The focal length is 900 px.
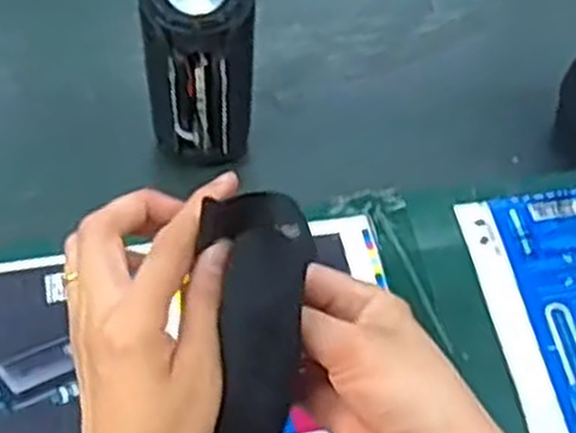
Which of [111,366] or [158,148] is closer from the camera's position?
[111,366]

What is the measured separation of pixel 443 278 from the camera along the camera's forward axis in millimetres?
551

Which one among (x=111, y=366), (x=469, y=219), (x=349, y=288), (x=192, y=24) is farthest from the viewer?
(x=469, y=219)

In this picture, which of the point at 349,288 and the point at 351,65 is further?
the point at 351,65

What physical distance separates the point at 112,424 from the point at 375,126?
0.315m

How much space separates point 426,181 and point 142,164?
18.6 centimetres

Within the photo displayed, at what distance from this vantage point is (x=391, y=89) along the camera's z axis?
2.104 feet

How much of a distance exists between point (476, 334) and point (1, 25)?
0.404 metres

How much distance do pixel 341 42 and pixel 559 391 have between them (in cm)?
30.0

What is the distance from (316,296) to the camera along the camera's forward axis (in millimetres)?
419

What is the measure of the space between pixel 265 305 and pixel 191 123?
196 mm

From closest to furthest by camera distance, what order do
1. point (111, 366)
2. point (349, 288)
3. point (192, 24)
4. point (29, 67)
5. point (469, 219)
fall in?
point (111, 366) < point (349, 288) < point (192, 24) < point (469, 219) < point (29, 67)

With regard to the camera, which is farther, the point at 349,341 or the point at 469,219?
the point at 469,219

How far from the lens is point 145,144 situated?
0.597 metres

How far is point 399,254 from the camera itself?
559 millimetres

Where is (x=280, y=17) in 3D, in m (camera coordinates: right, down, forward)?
(-0.006, -0.149, 0.684)

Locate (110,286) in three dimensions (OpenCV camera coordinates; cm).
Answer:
(-8.0, 3.1, 40.1)

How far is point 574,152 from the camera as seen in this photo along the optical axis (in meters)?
0.623

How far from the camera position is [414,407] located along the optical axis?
0.377m

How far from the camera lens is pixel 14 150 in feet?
1.966

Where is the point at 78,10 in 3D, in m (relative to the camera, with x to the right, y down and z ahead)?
(-0.155, -0.152, 0.671)

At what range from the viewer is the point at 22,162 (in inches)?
23.34

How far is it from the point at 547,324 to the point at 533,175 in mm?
117
